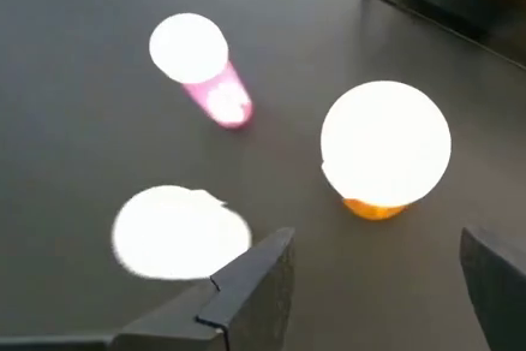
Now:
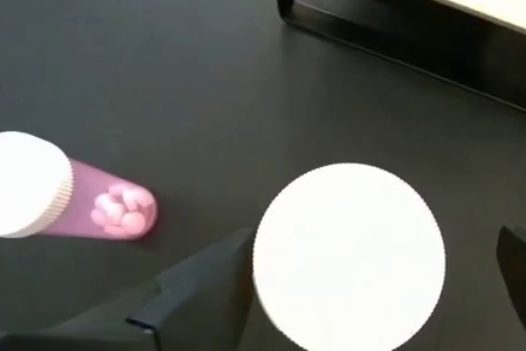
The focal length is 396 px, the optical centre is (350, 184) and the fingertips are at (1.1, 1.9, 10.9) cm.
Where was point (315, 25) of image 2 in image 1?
out of view
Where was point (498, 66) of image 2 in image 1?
[525, 37]
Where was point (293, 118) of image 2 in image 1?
[361, 60]
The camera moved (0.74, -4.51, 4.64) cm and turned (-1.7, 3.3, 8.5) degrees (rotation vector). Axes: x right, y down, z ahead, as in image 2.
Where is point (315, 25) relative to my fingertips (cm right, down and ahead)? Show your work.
Same point in image 1: out of view, so can't triangulate
Estimated depth ≈ 17.3 cm
Right of the camera = (x - centre x) × depth / focal length = (315 - 350) × 17.3 / 396 = -1.5 cm
Down from the camera = (y - centre y) × depth / focal length = (25 - 184) × 17.3 / 396 = -6.9 cm
From the fingertips = (right, down, depth) - fingertips = (-1.5, -6.9, 17.3) - (1.1, 1.9, 10.9) = (-2.6, -8.8, 6.4) cm
Between the fingers? no
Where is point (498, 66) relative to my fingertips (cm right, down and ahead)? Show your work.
Same point in image 1: (525, 37)
Lens distortion: small
Without the rotation = (525, 37) rotated by (1.7, -3.3, -8.5) degrees = (476, 4)
Shift in y = 4 - 66 = -62 px
Pixels from centre = 4 - 184 = -180 px
Depth = (focal length × move down - pixels from centre × move ahead) / shift = (396 × (-4.51) - (-180) × 4.64) / (-62) = (-1785.96 - (-835.2)) / (-62) = -950.76 / (-62) = 15.3 cm
Right of the camera = (x - centre x) × depth / focal length = (498 - 350) × 15.3 / 396 = 5.7 cm
Down from the camera = (y - centre y) × depth / focal length = (66 - 184) × 15.3 / 396 = -4.6 cm
From the fingertips = (right, down, depth) - fingertips = (5.7, -4.6, 15.3) - (1.1, 1.9, 10.9) = (4.6, -6.5, 4.4) cm
Between the fingers? no
